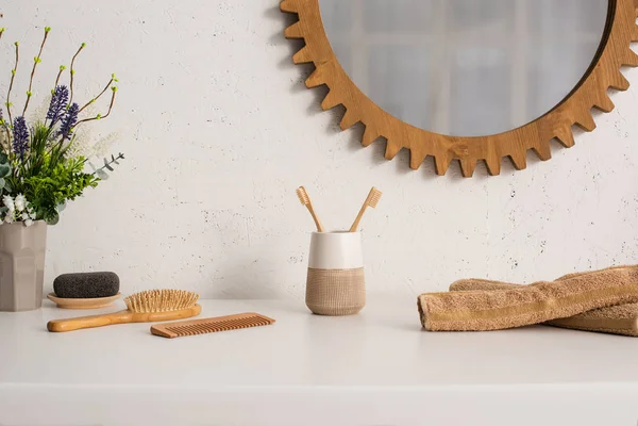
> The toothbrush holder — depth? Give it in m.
1.35 metres.
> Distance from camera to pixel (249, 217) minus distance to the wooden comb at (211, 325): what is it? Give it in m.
0.28 metres.
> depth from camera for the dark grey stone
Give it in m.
1.40 metres.
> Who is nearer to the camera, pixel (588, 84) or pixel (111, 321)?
Pixel (111, 321).
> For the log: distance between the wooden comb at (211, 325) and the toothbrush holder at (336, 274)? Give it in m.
0.19 metres.
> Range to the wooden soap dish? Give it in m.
1.39 metres.
